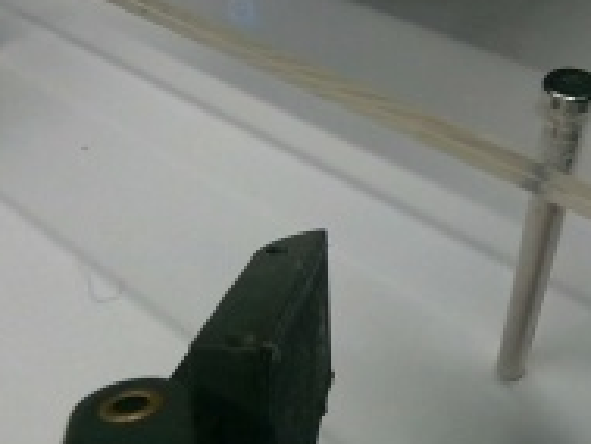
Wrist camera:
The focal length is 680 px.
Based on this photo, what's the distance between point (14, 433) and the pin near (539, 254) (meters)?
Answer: I get 0.119 m.
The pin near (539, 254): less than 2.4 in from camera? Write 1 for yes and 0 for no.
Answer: 0
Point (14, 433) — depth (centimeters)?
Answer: About 15.9 cm.
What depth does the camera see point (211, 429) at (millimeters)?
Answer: 73 mm.
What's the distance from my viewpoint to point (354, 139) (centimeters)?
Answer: Roughly 18.6 cm.
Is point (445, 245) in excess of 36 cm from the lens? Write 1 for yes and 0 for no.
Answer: 0
